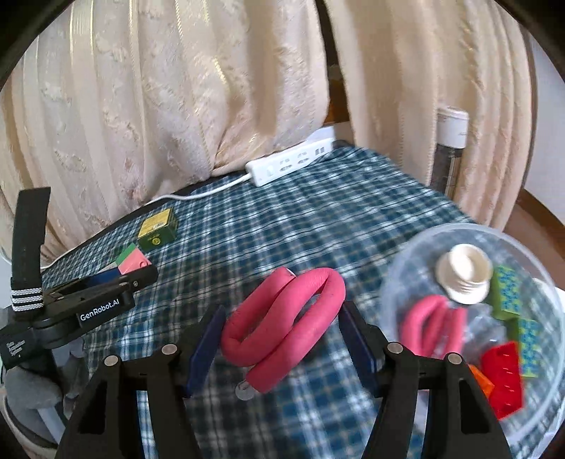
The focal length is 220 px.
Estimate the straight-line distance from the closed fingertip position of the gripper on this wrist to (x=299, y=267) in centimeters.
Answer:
10.2

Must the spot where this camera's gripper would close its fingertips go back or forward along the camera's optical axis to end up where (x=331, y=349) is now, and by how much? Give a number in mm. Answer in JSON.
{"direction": "forward", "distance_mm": 31}

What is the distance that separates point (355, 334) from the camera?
0.088 meters

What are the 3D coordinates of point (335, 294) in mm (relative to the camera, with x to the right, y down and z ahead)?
(28, 25, 114)

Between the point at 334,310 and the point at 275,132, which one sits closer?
the point at 334,310

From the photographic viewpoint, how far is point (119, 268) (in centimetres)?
17.7

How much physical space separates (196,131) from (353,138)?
14.35 inches

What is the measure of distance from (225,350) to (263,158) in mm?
351

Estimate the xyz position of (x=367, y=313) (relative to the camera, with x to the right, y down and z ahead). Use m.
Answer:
(0.072, 0.056, 0.173)

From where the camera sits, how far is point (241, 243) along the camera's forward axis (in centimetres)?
27.9

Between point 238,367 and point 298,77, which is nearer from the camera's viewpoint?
point 238,367

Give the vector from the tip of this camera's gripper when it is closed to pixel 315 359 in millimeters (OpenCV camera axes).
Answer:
(24, 52, 27)

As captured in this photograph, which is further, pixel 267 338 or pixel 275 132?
pixel 275 132

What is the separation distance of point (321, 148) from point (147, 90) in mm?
357

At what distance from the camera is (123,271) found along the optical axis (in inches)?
6.81

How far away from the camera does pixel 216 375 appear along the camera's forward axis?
0.521 ft

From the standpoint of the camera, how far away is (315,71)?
28.5 centimetres

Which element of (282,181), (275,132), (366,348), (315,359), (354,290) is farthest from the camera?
(282,181)

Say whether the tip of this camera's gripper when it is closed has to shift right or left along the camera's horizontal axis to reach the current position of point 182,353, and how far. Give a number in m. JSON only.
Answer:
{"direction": "left", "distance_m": 0.041}

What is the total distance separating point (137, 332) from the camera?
20.1 centimetres

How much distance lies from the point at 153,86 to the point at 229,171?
9.38 inches

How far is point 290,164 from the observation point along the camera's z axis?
39.4 centimetres

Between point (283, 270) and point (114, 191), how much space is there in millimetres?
513

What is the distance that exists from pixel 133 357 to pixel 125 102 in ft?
1.522

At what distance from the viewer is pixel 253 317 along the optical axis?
114 millimetres

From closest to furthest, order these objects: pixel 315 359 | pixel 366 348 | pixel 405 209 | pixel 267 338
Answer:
pixel 366 348 → pixel 267 338 → pixel 315 359 → pixel 405 209

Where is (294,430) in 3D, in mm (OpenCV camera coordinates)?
(8, 131, 116)
